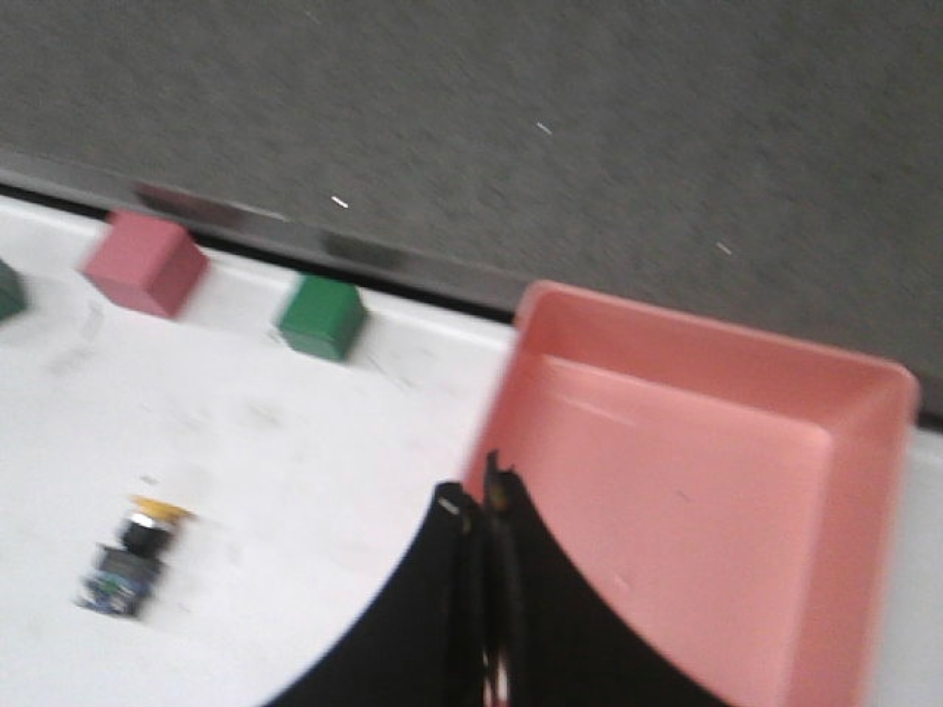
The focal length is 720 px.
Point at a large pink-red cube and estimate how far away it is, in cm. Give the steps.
Location: (149, 264)
Edge pixels: (125, 306), (168, 222)
Size in the image = √((168 - 125)² + (306 - 222)²) = 94 px
Actual size ≈ 7.8 cm
Distance = focal length · actual size / size in the image = 720 · 7.8 / 94 = 59.7 cm
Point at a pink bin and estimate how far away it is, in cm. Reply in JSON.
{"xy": [709, 464], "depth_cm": 51.5}
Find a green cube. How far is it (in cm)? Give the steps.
Location: (321, 320)
Edge pixels: (305, 353), (340, 283)
Size in the image = √((340 - 305)² + (353 - 283)²) = 78 px
Actual size ≈ 6.2 cm
Distance = focal length · actual size / size in the image = 720 · 6.2 / 78 = 57.2 cm
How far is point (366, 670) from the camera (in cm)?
6.7
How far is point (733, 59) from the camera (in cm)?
56.7
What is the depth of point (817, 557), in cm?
47.4
